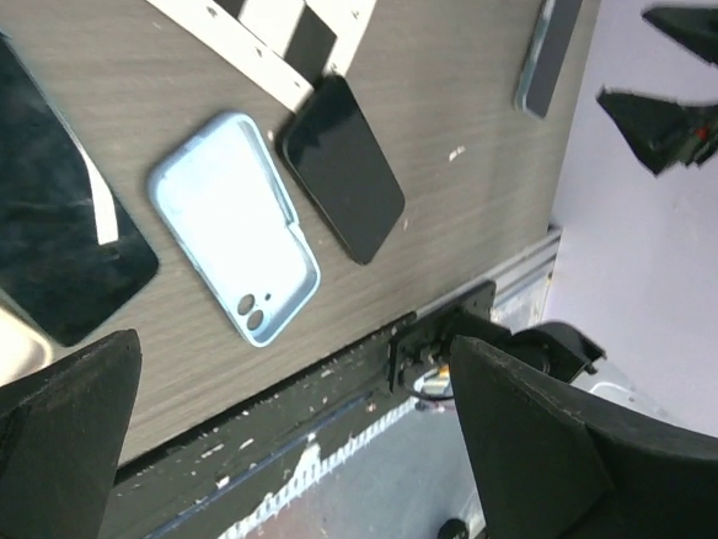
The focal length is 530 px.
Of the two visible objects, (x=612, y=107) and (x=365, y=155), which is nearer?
(x=365, y=155)

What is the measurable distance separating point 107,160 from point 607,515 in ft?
0.830

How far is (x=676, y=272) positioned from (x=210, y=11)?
0.688 meters

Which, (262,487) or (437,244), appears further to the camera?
(437,244)

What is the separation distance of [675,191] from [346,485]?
544 mm

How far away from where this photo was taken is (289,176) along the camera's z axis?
0.355 metres

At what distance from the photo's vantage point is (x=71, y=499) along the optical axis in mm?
100

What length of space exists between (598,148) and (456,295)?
313 millimetres

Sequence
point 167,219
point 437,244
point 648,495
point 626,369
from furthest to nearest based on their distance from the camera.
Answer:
1. point 626,369
2. point 437,244
3. point 167,219
4. point 648,495

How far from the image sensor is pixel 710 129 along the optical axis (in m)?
0.424

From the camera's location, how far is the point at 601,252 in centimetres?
78.8

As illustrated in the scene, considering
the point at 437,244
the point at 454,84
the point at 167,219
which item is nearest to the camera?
the point at 167,219

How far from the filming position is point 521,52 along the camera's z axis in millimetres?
550

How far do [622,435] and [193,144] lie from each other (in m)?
0.254

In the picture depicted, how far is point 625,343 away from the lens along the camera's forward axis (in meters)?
0.806

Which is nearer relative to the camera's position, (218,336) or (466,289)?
(218,336)

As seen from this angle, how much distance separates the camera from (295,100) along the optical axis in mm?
335

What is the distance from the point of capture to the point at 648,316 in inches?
30.50

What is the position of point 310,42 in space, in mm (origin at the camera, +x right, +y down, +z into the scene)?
(-31, -141, 330)

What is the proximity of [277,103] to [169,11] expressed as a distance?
8.8 centimetres

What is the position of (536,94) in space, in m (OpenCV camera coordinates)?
(0.185, -0.185, 0.584)

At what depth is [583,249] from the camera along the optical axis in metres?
0.803

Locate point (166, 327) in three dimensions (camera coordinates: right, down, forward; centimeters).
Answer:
(-11.7, 3.5, 31.2)
